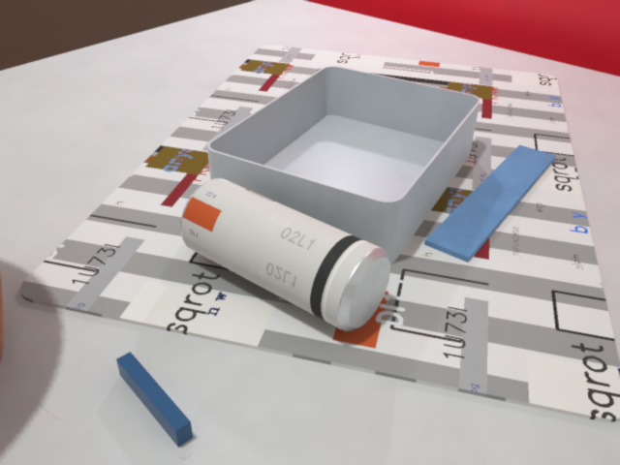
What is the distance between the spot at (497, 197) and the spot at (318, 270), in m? 0.210
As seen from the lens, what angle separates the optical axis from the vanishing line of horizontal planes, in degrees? 36
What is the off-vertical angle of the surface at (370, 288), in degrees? 0
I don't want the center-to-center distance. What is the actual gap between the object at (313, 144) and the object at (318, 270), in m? 0.012
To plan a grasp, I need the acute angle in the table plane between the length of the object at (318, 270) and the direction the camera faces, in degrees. 54
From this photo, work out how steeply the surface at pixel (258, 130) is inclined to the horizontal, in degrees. 90
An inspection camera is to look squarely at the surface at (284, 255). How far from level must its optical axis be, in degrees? 40
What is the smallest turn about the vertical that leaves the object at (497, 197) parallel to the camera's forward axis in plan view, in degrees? 36
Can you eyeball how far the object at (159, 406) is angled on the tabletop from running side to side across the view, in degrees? 48
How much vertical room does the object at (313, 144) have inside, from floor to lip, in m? 0.050
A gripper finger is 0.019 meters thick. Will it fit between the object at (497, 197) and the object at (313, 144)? no
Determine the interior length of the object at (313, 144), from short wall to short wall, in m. 0.200
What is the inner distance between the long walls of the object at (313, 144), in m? 0.150
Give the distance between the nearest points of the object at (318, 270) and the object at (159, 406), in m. 0.081
